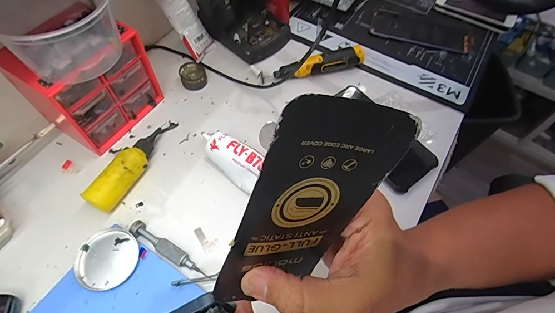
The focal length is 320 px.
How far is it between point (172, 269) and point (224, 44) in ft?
1.202

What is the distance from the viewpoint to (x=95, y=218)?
1.247 feet

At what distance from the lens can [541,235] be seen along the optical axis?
288mm

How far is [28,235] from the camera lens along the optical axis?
14.43 inches

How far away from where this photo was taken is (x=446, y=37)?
2.070 feet

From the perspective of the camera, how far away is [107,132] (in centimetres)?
43.7

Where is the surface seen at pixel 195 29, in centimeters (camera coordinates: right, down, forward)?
(-12.7, -19.7, 49.5)

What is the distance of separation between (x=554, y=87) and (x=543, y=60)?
158 mm

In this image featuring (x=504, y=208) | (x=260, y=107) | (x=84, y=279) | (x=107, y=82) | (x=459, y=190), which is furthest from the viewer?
(x=459, y=190)

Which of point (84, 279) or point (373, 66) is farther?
point (373, 66)

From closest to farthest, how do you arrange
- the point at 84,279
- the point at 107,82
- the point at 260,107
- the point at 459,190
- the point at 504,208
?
the point at 504,208
the point at 84,279
the point at 107,82
the point at 260,107
the point at 459,190

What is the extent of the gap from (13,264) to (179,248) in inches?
7.06

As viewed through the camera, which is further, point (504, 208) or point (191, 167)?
point (191, 167)

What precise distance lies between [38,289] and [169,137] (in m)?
0.223

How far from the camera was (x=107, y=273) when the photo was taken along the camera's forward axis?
0.341m

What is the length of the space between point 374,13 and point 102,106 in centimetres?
50.1

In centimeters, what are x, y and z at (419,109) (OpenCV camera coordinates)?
(21.2, -6.9, 47.6)

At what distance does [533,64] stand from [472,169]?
18.12 inches

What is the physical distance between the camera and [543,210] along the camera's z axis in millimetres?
300

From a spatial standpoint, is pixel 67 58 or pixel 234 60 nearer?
pixel 67 58

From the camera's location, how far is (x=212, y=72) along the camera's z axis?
0.508m

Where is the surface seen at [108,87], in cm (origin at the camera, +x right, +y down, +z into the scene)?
(-20.6, -8.4, 39.0)

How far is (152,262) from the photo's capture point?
1.146 feet
